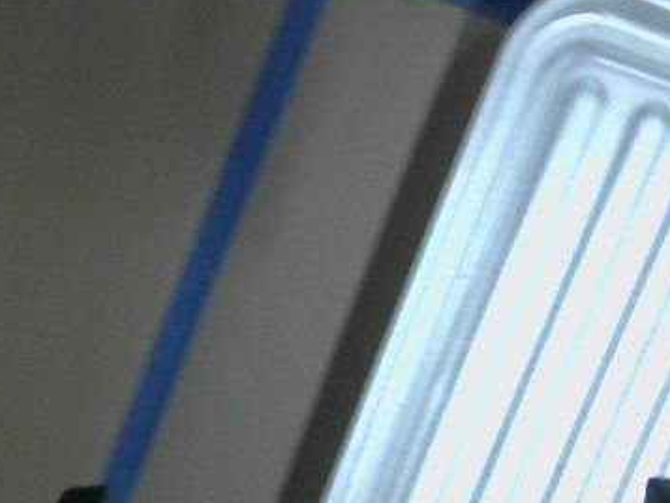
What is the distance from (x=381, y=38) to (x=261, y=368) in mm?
97

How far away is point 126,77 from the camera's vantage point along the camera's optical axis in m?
0.23

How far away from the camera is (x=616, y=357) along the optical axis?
252 millimetres

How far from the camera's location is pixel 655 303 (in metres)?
0.25

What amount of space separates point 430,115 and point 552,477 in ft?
0.36

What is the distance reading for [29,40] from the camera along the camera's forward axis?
221mm

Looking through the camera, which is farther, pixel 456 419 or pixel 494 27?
pixel 456 419

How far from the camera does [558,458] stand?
258 mm

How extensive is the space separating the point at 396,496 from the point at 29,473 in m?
0.10

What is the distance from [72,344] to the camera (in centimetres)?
24.0

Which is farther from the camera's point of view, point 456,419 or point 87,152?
point 456,419

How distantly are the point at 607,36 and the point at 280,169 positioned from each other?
9.4 cm

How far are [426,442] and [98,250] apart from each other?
106 mm

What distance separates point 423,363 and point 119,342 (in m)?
0.08

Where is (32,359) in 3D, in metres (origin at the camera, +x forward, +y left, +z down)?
(0.241, 0.083, 0.030)

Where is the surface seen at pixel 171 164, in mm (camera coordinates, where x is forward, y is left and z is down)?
(232, 44, -23)

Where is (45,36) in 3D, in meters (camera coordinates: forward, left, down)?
(0.221, 0.075, -0.056)

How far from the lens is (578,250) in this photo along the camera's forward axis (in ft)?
0.80

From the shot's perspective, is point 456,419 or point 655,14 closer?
point 655,14

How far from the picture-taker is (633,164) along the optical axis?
240mm

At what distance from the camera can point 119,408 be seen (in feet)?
0.81
